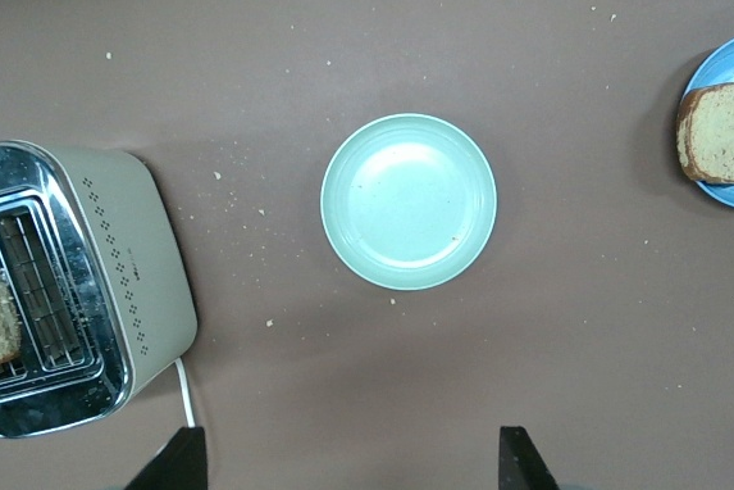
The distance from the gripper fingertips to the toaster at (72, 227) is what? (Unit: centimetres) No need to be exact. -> Around 35 centimetres, I'd say.
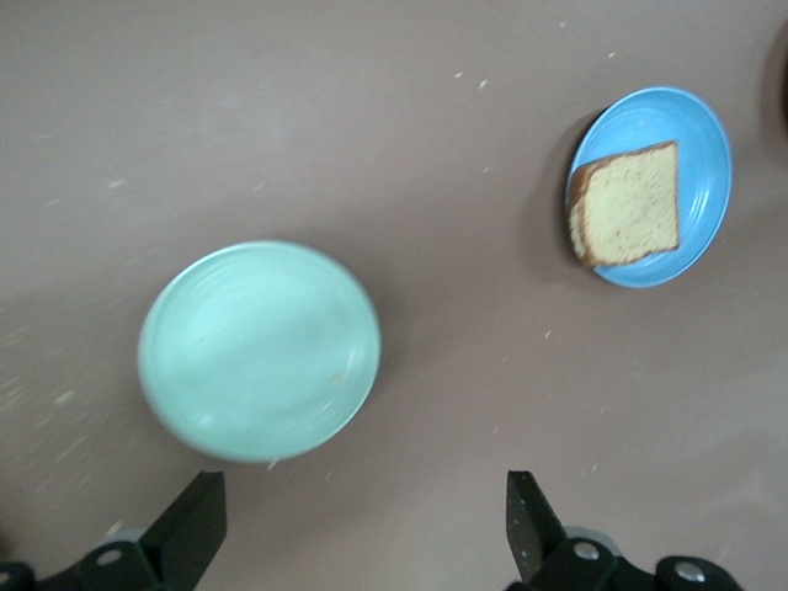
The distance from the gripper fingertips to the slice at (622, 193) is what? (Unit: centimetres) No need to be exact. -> Around 41 centimetres, I'd say.
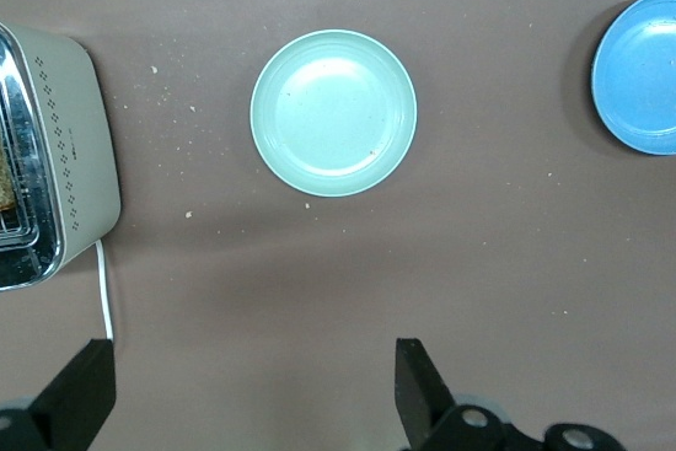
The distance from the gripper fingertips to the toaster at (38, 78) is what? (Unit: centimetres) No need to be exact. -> Around 37 centimetres, I'd say.
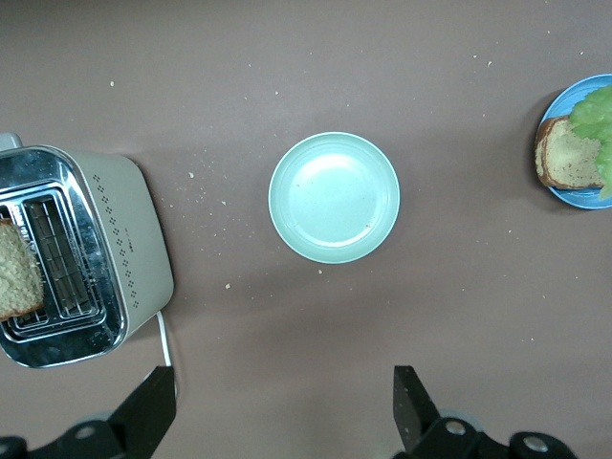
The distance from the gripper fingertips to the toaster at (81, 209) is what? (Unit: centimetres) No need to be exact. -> Around 35 centimetres, I'd say.
